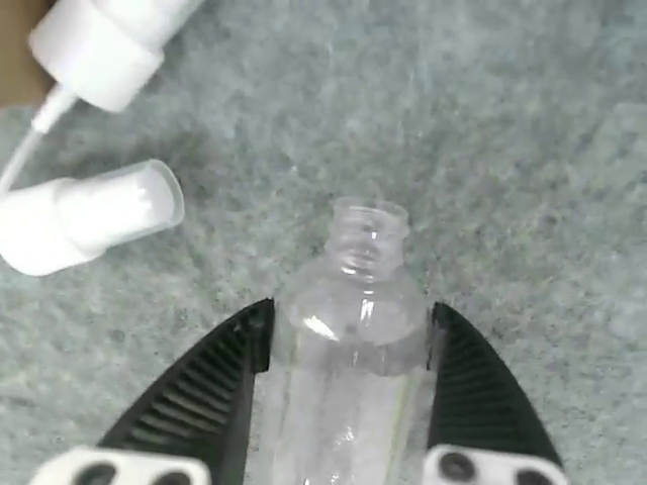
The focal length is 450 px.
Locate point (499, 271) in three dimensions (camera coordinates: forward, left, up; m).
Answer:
(0.136, -0.050, -0.008)

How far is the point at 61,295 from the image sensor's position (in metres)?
0.137

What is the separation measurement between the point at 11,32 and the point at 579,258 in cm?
15.4

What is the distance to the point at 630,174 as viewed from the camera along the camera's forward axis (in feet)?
0.416

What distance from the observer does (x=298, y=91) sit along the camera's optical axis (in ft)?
0.387

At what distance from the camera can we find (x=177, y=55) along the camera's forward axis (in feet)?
0.377

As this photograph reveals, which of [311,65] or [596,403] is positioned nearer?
[311,65]

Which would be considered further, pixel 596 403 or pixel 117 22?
pixel 596 403

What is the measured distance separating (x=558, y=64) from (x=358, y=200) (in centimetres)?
6.2

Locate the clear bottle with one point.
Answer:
(352,344)

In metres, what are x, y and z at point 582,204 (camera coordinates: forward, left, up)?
(0.129, -0.071, 0.011)

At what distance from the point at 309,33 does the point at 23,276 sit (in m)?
0.108

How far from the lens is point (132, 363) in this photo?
14.6 cm

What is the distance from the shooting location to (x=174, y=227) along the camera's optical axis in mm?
130

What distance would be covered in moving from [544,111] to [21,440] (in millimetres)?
196

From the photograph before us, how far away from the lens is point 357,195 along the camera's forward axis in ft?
0.417

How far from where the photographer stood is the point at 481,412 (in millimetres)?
89
